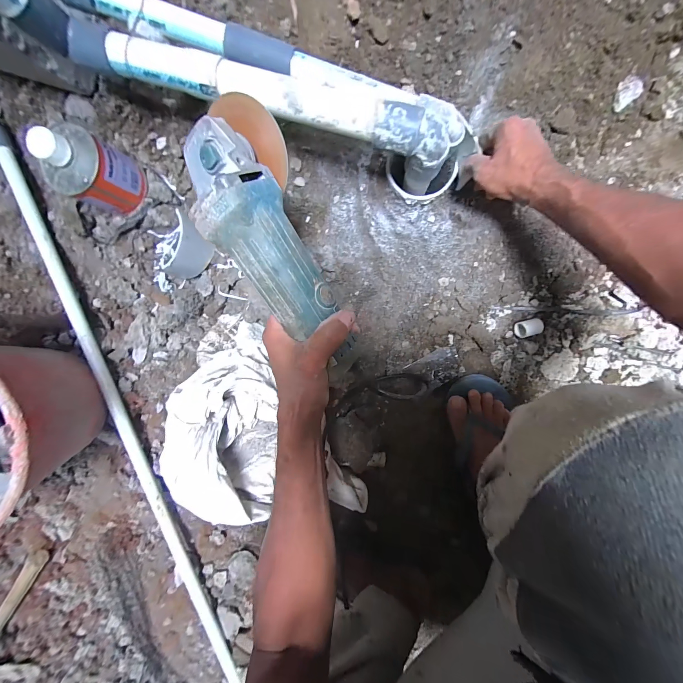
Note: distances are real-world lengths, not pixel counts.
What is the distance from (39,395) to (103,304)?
227 millimetres

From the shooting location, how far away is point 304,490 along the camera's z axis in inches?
11.36

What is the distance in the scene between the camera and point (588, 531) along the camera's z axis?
0.102 meters

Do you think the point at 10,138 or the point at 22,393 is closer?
the point at 22,393

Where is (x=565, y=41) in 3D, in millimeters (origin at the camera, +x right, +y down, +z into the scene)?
(334, -447, 428)

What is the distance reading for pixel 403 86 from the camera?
1.554ft

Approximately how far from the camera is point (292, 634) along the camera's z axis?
28.0 centimetres

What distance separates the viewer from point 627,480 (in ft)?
0.325

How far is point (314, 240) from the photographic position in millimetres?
501

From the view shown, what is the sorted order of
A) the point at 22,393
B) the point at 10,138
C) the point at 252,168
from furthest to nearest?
the point at 10,138 > the point at 22,393 > the point at 252,168

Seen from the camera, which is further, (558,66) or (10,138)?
(10,138)

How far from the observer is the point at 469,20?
0.424m

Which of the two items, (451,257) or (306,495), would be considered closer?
(306,495)

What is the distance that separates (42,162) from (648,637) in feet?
2.328

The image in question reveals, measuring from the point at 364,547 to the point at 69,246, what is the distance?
78.1 centimetres

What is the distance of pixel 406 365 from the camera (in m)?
0.479

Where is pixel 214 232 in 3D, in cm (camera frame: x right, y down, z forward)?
(-11.0, -9.4, 24.8)

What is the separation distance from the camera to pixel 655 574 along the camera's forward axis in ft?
0.280

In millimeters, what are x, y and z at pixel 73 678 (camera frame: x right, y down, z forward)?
(-590, 744, 633)

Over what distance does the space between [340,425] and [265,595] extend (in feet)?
0.784

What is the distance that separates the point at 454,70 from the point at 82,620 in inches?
50.80

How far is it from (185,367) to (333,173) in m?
0.451

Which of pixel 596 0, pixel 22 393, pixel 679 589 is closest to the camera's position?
pixel 679 589
